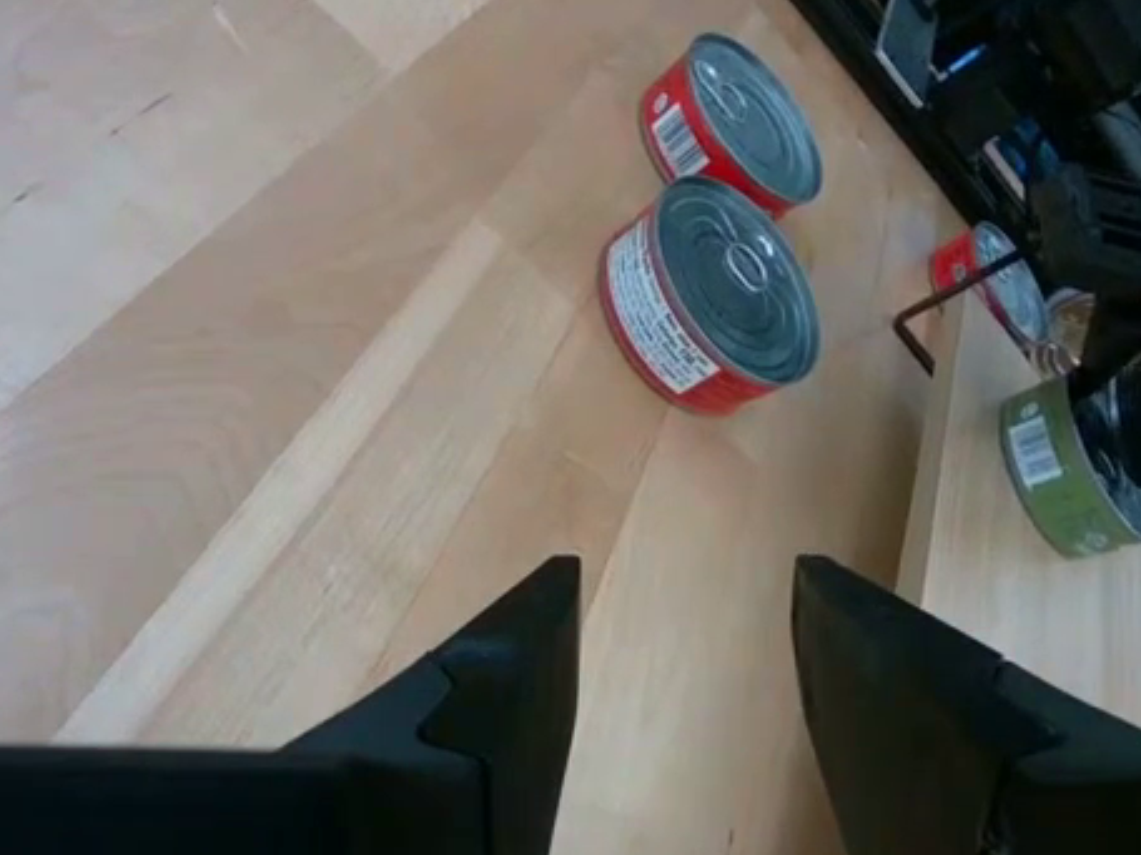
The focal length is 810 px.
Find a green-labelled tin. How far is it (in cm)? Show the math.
Position in the image: (1092, 512)
Edge pixels: (1028, 389), (1113, 548)
Span in pixels = √((1113 - 1028)² + (548 - 389)²) = 180 px
Actual span ≈ 7.7 cm
Depth = focal length × actual span / span in pixels = 810 × 7.7 / 180 = 34.6 cm
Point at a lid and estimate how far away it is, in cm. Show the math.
Position in the image: (741, 284)
Edge pixels: (685, 179), (786, 381)
Span in pixels = √((786 - 685)² + (381 - 179)²) = 226 px
Actual span ≈ 8.4 cm
Depth = focal length × actual span / span in pixels = 810 × 8.4 / 226 = 30.1 cm
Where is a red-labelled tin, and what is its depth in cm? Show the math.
Position in the image: (728, 134)
Edge pixels: (665, 72), (798, 205)
Span in pixels = √((798 - 665)² + (205 - 72)²) = 188 px
Actual span ≈ 8.1 cm
Depth = focal length × actual span / span in pixels = 810 × 8.1 / 188 = 34.9 cm
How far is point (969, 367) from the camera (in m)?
0.38
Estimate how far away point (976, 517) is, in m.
0.33
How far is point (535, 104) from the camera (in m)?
0.31
